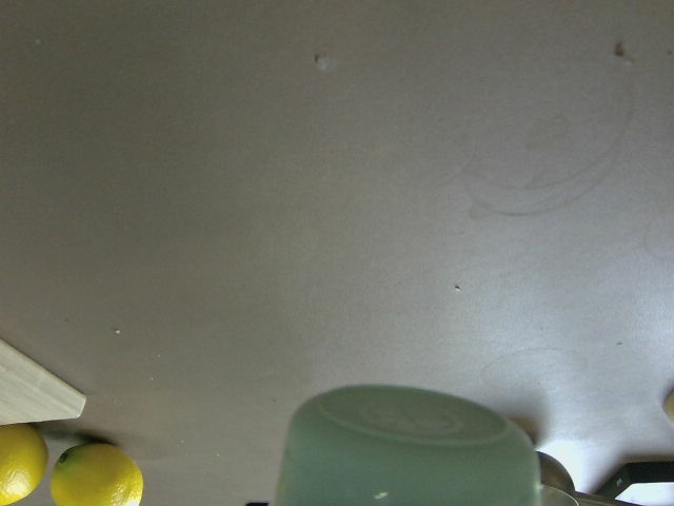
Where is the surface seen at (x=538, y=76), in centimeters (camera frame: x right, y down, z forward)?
(6.5, -5.7, 15.9)

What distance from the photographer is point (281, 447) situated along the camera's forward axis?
1.497ft

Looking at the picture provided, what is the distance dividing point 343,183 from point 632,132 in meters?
0.107

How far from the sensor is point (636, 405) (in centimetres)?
37.5

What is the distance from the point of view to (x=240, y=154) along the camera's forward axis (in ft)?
0.604

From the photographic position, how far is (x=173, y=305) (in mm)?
267

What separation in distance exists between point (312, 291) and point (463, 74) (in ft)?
0.449

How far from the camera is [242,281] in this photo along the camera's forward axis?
9.83 inches

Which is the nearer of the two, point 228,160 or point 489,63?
point 489,63

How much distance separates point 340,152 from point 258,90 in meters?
0.038

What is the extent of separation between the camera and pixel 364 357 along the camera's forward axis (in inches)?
12.38

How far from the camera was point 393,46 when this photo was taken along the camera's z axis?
0.496ft

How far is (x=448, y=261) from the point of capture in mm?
236

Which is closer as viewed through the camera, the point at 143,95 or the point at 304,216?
the point at 143,95

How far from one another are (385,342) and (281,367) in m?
0.076

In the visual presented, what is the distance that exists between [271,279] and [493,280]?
0.371 feet

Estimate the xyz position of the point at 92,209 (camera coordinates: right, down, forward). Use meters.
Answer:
(-0.105, -0.018, 0.208)

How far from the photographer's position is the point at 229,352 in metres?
0.310

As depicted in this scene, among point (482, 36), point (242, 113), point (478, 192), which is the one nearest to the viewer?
point (482, 36)

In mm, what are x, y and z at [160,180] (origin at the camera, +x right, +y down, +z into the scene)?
(-71, -28, 195)

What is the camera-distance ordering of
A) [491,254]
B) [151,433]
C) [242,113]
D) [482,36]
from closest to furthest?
1. [482,36]
2. [242,113]
3. [491,254]
4. [151,433]

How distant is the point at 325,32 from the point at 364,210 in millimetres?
79

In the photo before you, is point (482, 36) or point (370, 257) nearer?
point (482, 36)
